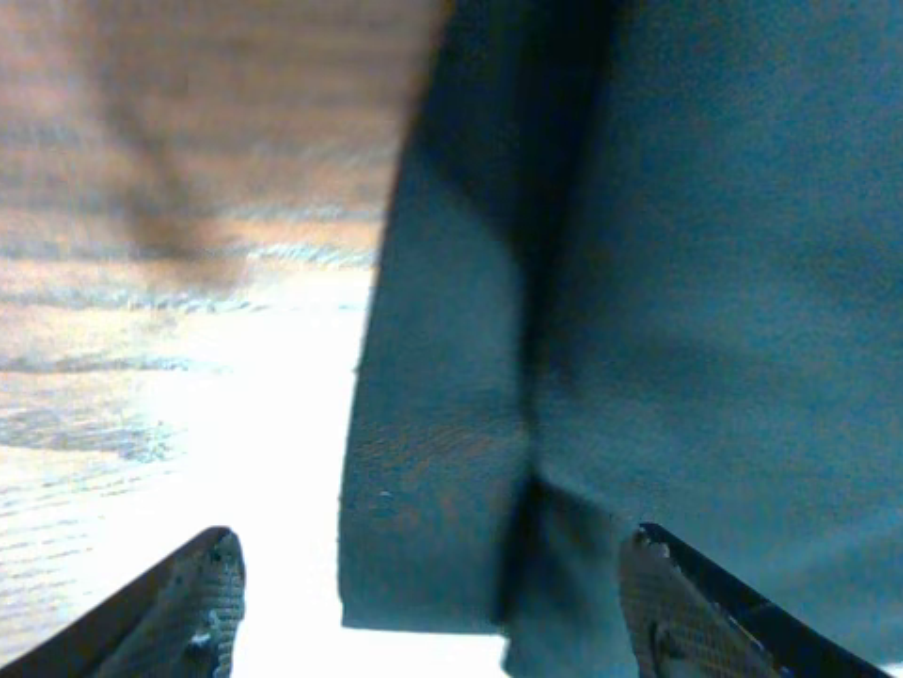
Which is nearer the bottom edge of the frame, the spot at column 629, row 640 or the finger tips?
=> The spot at column 629, row 640 is nearer the bottom of the frame than the finger tips.
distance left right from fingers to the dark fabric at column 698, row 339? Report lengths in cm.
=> 6.8cm to the right, roughly.
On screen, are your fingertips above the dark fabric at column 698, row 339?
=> No.
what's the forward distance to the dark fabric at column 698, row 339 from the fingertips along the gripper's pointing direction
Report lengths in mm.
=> 68mm.
